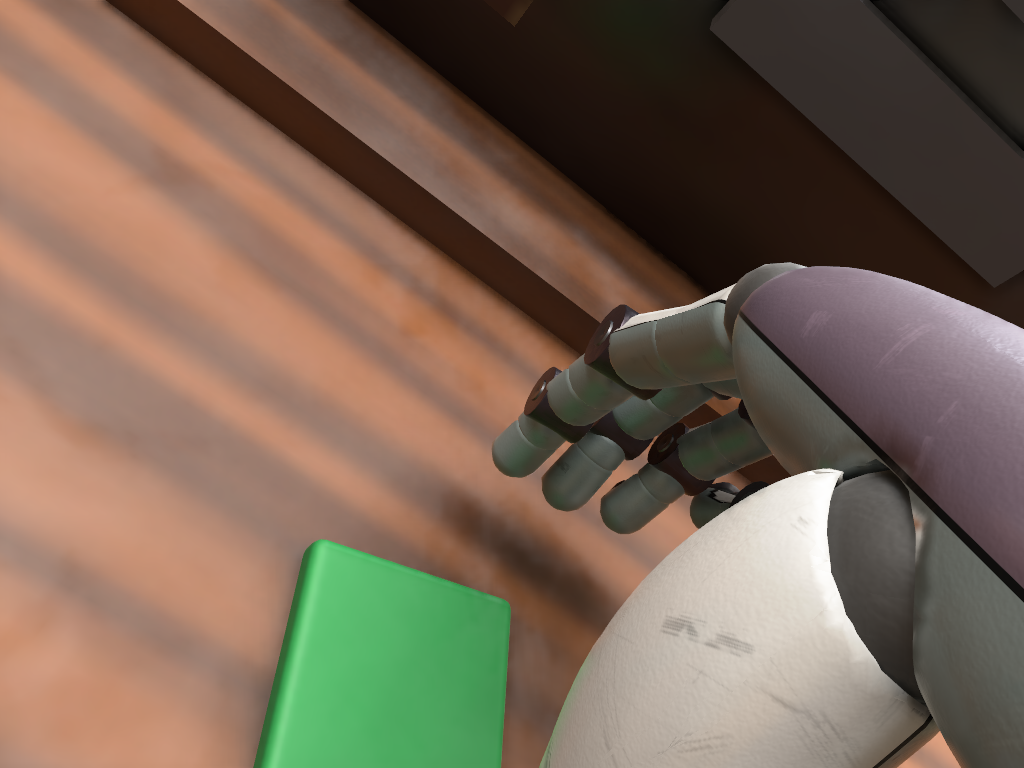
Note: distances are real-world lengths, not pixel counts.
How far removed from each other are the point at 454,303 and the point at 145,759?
0.545 ft

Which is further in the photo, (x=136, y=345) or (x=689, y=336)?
(x=136, y=345)

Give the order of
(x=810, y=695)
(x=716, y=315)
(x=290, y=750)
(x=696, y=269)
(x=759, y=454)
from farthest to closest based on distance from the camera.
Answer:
1. (x=696, y=269)
2. (x=759, y=454)
3. (x=290, y=750)
4. (x=716, y=315)
5. (x=810, y=695)

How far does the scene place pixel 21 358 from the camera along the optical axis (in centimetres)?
19.5

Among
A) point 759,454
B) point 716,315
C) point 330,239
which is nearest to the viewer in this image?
point 716,315

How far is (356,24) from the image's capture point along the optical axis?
0.305 metres

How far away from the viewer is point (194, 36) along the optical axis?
0.265 m

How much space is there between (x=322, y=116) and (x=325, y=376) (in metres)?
0.090

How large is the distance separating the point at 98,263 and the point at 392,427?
0.089 meters

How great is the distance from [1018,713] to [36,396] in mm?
197

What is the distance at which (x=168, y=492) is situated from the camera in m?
0.198

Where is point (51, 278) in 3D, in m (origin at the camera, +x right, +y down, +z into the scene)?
(-0.114, -0.026, 0.209)

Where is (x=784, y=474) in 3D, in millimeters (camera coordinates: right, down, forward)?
(105, 35, 324)

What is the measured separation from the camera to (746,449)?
0.198 m

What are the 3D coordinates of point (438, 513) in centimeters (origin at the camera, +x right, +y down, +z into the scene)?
(-2.1, 3.7, 24.0)

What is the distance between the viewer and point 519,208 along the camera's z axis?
1.002 ft

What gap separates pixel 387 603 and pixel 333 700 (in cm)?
2.7

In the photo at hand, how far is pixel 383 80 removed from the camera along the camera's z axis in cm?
29.8

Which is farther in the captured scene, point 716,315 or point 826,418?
point 716,315

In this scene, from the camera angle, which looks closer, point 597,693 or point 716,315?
point 597,693

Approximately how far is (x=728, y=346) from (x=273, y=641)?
0.126 meters

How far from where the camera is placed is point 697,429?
20.9 cm

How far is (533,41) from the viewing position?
0.979ft
